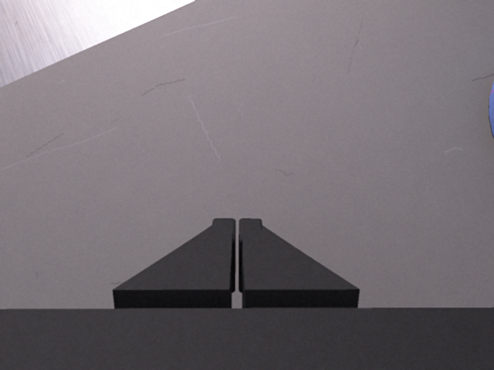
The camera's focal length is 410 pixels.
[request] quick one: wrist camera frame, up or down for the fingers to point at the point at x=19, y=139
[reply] Up
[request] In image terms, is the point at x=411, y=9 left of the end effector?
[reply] Nope
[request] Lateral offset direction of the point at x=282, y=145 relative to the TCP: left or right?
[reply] Right
